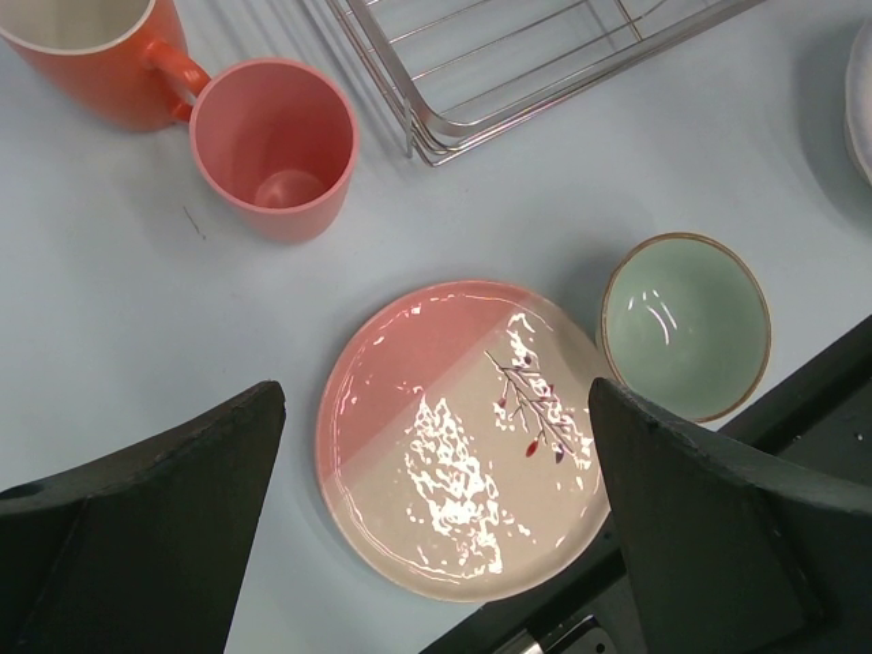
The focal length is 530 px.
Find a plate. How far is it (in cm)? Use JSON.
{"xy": [461, 477], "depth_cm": 34.8}
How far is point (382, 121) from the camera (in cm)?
36.9
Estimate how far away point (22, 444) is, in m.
0.308
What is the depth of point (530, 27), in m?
0.397
